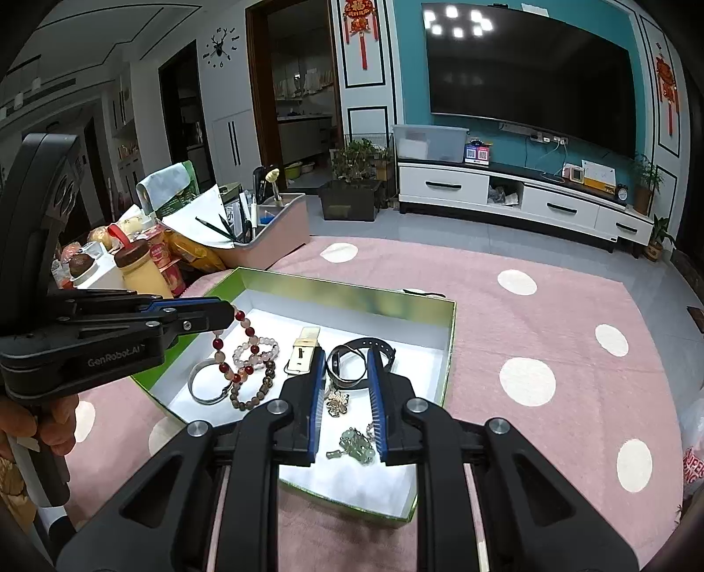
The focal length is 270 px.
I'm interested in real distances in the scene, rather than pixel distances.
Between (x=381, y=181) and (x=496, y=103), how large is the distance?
3.445ft

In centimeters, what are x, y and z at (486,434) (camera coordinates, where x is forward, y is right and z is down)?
(6.1, 3.9, 4.2)

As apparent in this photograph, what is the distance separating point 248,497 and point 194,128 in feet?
15.260

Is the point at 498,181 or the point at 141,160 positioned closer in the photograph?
the point at 498,181

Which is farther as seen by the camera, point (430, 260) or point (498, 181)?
point (498, 181)

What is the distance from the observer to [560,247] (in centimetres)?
134.5

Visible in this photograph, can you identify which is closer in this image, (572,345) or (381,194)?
(572,345)

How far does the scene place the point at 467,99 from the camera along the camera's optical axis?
1411 millimetres

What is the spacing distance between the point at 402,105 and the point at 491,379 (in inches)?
79.76

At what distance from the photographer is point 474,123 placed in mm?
1535

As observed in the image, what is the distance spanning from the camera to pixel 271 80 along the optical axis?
209.2 centimetres

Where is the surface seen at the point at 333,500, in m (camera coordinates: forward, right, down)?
(0.119, -0.008, 0.122)

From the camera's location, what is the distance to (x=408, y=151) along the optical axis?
5.254 feet

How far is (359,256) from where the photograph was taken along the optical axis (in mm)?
495

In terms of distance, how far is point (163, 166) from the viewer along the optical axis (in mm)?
2785

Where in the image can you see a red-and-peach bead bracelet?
(229, 356)

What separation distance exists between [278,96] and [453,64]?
9.681 feet

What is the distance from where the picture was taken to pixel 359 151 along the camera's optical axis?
178.7 cm
